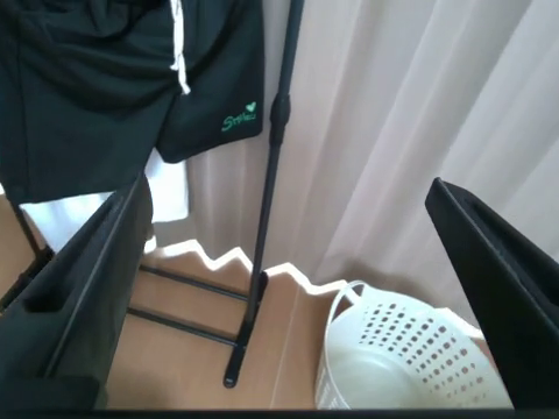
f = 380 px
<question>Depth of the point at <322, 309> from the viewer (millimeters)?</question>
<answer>1255 mm</answer>
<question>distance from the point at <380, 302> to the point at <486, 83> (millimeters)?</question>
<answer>587 mm</answer>
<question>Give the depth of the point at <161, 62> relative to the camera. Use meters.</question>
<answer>0.577 m</answer>
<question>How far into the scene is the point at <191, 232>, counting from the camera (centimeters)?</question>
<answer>127.8 cm</answer>
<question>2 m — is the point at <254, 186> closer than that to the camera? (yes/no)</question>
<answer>Yes</answer>
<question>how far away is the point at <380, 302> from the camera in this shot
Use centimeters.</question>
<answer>102.3 cm</answer>
